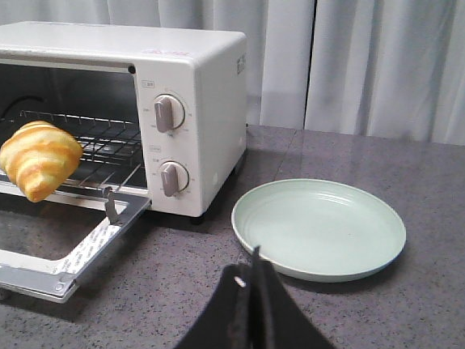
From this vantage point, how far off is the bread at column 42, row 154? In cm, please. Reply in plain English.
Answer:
The bread at column 42, row 154 is at a depth of 41.1 cm.
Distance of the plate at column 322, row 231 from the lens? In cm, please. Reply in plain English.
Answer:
The plate at column 322, row 231 sits 48.2 cm from the camera.
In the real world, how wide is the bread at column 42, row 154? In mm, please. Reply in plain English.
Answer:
The span of the bread at column 42, row 154 from edge to edge is 74 mm.
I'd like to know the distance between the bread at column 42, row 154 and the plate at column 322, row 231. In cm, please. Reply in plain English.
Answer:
The distance from the bread at column 42, row 154 to the plate at column 322, row 231 is 32.2 cm.
